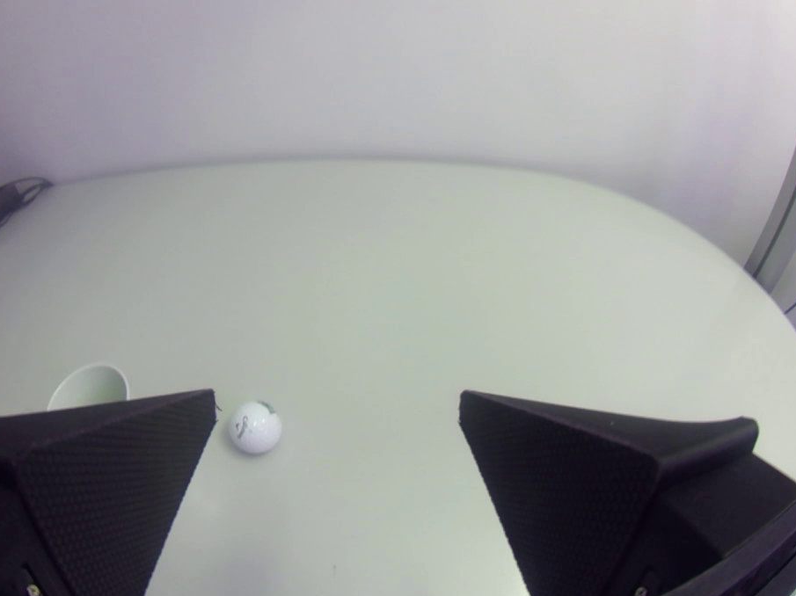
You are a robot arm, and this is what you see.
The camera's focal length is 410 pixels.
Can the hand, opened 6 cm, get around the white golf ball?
yep
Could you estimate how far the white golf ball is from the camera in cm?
The depth is 30.1 cm.
